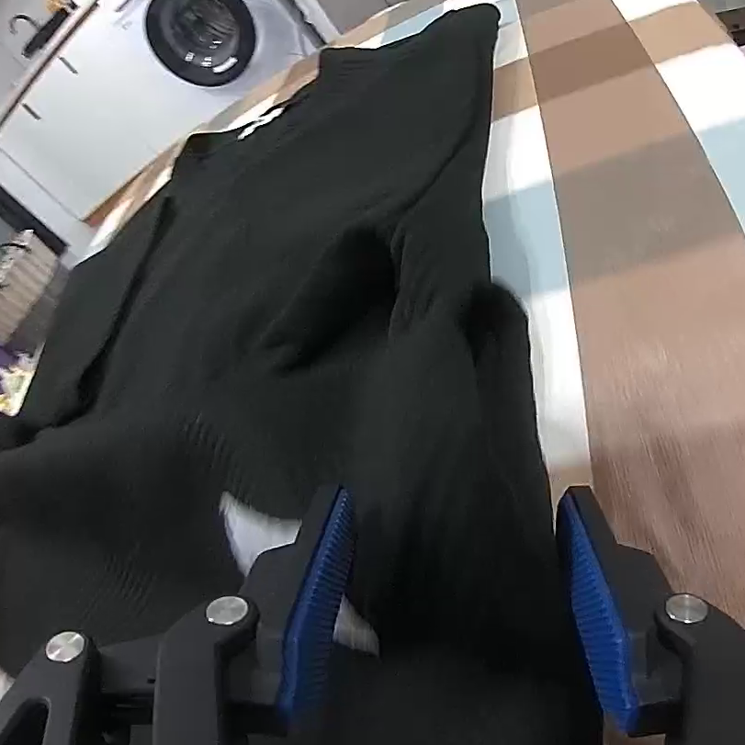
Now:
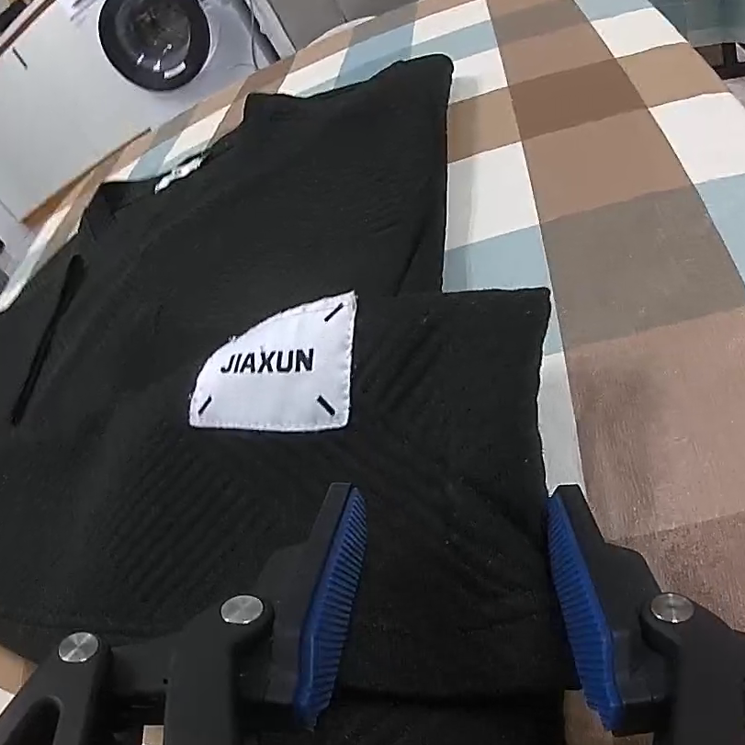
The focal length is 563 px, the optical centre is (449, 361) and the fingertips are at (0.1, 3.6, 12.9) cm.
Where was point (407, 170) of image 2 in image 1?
[457, 113]
